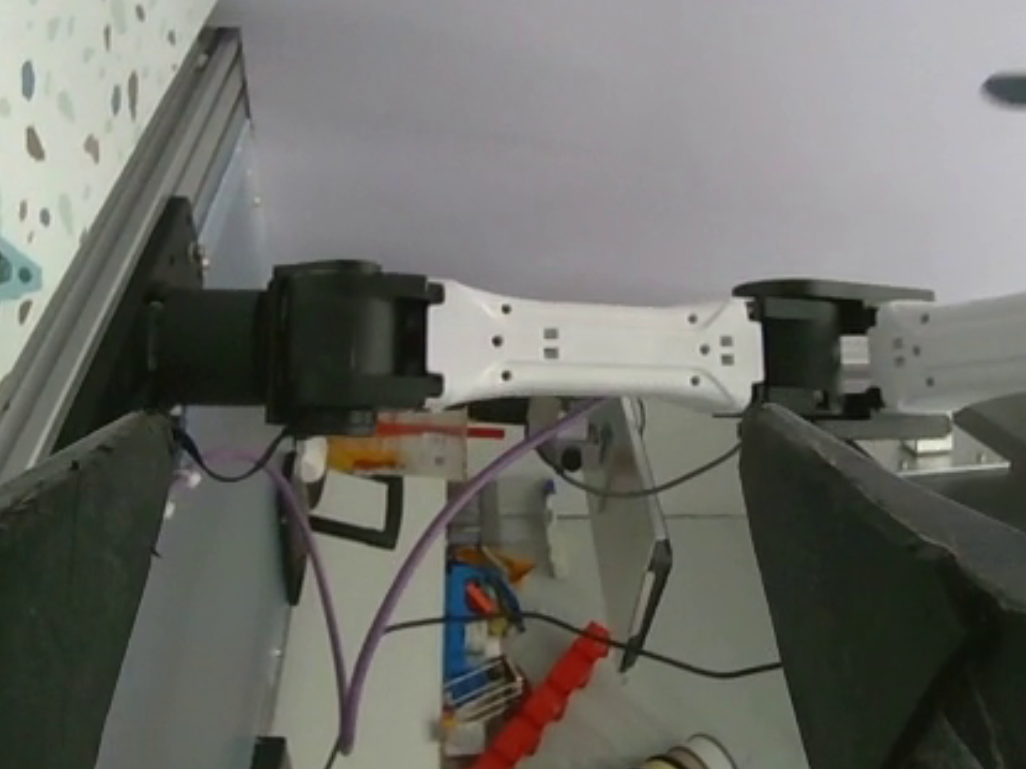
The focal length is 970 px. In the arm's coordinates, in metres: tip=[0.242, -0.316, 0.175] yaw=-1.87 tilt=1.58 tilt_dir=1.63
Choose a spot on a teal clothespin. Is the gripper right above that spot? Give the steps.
Teal clothespin: at (3, 270)
Going straight down, the gripper lands: left of the image
Gap right in the image ~ -0.190 m (as if seen from straight overhead; perspective puts the point's pixel right of the landing spot)
Gap up in the image ~ 0.076 m
Image right, in the arm's axes = (cos(yaw), sin(yaw)) = (cos(-1.87), sin(-1.87)) = (-0.295, -0.956)
Image up, in the arm's axes = (-sin(yaw), cos(yaw)) = (0.956, -0.295)
Move = gap right * image right + gap up * image up = -0.190 * (-0.295, -0.956) + 0.076 * (0.956, -0.295) = (0.129, 0.159) m
Goal = tip + move = (0.242, -0.316) + (0.129, 0.159) = (0.371, -0.157) m
Distance to move = sqrt(0.129**2 + 0.159**2) = 0.205 m
Lined up (within 0.02 m)? 0.205 >= 0.02, so no
